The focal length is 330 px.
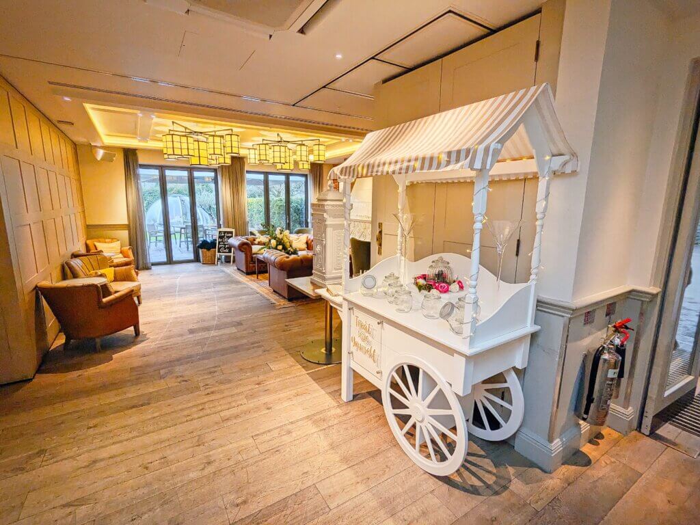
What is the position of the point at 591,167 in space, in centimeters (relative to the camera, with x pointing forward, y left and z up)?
(176, -131, 52)

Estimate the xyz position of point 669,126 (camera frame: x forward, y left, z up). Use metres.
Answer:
(2.03, -1.99, 0.85)

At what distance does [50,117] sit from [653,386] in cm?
715

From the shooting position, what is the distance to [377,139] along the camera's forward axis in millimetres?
2547

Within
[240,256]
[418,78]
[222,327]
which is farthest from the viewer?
[240,256]

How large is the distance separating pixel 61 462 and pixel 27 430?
1.79ft

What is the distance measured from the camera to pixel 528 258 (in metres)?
2.04

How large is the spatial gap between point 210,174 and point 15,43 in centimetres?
653

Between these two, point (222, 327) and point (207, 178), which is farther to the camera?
point (207, 178)

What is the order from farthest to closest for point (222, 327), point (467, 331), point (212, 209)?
point (212, 209) → point (222, 327) → point (467, 331)

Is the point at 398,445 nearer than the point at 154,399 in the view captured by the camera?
Yes

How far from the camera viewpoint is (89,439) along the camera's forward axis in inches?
88.0

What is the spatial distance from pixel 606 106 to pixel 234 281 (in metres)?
6.28

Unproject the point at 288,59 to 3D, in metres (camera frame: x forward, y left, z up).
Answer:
(2.63, 0.50, 1.64)

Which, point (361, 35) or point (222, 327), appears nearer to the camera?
point (361, 35)

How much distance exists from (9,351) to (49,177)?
259cm

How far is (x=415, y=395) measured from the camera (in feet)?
6.57

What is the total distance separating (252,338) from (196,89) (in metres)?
2.76

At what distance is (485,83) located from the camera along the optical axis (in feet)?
7.19

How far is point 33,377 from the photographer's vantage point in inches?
117

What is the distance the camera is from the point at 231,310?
4.85m

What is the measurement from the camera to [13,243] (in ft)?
9.33

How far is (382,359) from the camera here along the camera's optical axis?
7.27 ft
